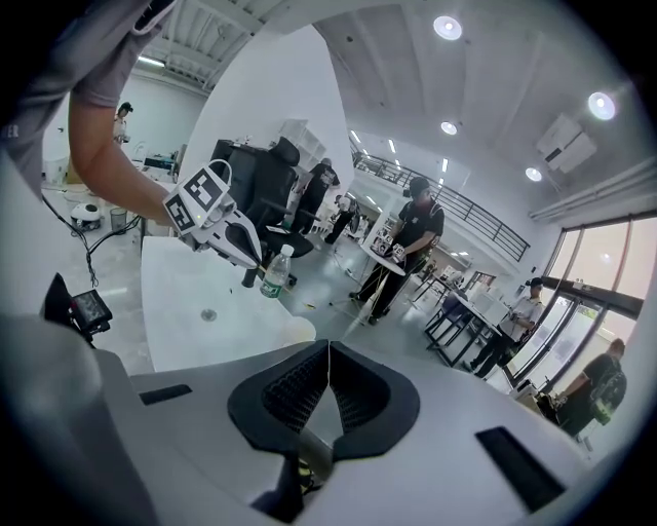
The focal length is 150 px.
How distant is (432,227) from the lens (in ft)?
4.170

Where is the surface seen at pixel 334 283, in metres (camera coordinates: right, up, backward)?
(0.058, -0.238, -2.059)

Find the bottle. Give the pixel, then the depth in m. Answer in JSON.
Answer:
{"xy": [275, 272], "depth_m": 0.421}

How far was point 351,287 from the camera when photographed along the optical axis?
7.263ft

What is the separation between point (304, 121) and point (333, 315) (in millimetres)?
2685

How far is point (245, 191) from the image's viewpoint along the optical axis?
1.080 meters

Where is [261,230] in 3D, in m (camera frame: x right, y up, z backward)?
(-0.470, 0.237, -0.996)

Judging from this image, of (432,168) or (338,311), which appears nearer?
(338,311)

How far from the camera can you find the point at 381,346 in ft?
4.549

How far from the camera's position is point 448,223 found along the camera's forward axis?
13.802 ft

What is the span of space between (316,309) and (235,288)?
1027 millimetres

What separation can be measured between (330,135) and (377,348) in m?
3.678

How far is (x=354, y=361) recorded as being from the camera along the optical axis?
8.1cm

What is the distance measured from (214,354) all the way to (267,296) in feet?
0.770

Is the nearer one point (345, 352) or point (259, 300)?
point (345, 352)

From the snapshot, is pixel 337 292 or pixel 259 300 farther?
pixel 337 292

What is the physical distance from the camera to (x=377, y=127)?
4707 mm

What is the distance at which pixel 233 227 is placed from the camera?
0.849 ft
